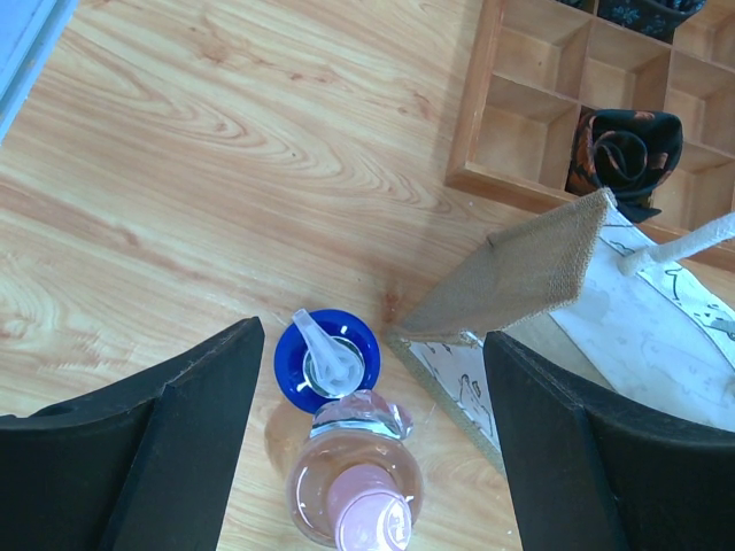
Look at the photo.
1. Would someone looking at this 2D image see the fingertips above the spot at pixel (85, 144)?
No.
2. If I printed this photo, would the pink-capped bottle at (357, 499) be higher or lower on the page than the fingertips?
Lower.
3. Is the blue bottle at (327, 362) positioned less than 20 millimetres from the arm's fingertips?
No.
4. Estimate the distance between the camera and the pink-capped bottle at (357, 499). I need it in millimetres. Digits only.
162
